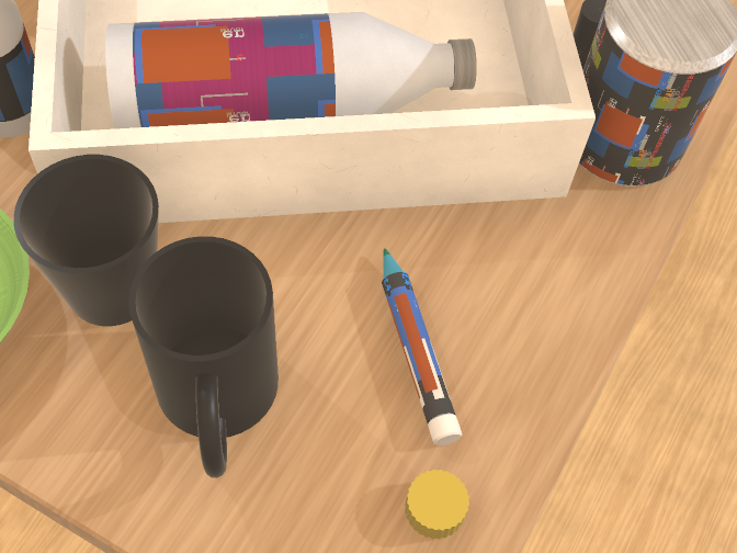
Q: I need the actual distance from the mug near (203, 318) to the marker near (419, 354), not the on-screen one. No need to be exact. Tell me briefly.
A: About 12 cm apart.
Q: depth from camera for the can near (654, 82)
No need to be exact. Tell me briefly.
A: 55 cm.
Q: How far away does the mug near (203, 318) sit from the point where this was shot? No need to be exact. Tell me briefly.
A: It's 55 cm away.
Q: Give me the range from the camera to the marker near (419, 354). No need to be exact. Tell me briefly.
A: That's 55 cm.
